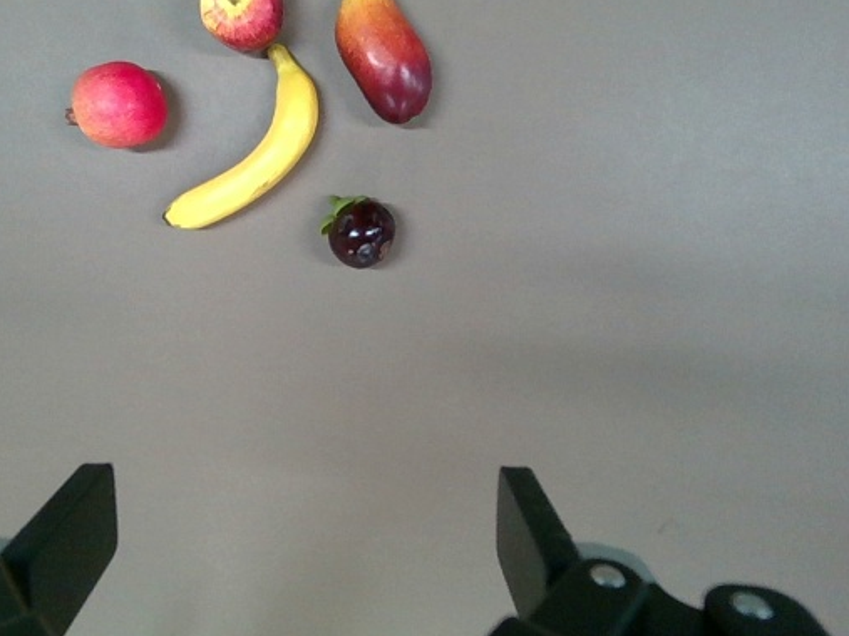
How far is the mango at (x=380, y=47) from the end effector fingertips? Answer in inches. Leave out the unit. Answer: 17.1
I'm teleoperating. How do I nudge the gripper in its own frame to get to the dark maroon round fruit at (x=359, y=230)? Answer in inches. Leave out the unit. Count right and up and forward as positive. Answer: [0.8, 1.9, 15.6]
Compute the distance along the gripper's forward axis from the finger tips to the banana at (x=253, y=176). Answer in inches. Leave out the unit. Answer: 16.3
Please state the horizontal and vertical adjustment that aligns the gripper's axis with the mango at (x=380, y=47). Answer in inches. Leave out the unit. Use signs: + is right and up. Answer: [1.5, 7.8]
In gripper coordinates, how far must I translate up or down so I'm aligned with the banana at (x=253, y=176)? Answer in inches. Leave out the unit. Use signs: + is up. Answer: 3.7
